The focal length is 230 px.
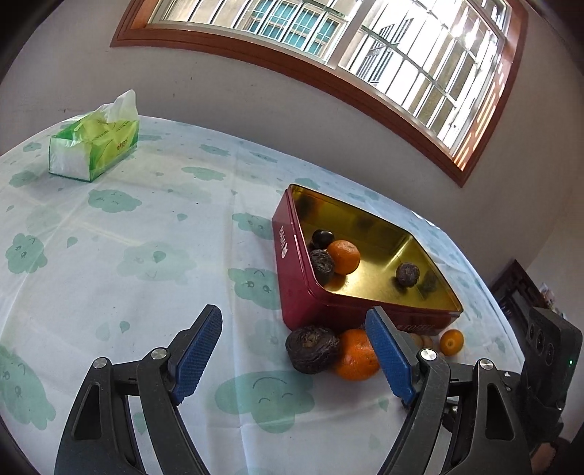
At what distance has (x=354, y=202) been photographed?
505 millimetres

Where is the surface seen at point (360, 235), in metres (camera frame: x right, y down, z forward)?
(0.106, -0.019, 0.345)

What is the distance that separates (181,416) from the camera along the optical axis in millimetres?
87

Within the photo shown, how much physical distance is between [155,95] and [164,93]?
3.0 centimetres

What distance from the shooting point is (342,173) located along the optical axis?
744 mm

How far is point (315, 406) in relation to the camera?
0.12 metres

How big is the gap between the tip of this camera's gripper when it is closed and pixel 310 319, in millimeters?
36

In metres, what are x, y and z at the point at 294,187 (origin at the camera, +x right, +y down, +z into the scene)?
(0.001, -0.075, 0.276)

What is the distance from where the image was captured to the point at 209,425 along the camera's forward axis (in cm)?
9.0

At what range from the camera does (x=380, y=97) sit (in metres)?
0.66

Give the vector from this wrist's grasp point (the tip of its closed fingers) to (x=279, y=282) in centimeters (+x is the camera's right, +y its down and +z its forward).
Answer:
(-1.2, -0.3, 7.2)

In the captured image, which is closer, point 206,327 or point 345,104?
point 206,327

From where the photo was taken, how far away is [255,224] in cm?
26.3

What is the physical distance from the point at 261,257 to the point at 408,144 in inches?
30.16

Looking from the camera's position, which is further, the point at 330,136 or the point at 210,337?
the point at 330,136

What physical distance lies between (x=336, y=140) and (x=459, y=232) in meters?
0.90

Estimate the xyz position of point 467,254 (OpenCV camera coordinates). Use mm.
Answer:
(1127, 47, 1138)

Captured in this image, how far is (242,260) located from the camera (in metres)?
0.21

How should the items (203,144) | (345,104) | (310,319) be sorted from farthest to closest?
(345,104) > (203,144) > (310,319)

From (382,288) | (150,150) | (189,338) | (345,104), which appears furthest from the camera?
(345,104)

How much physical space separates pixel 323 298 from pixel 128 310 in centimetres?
13.6

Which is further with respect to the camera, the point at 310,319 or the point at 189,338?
the point at 310,319

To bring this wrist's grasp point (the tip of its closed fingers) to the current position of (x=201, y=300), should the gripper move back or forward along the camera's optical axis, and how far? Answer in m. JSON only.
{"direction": "forward", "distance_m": 0.025}

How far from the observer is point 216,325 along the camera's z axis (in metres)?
0.10

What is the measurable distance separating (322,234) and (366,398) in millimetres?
186

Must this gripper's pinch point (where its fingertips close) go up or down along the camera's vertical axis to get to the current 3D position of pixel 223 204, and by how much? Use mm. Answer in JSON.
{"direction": "up", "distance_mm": 89}

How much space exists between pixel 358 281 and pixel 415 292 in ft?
0.39
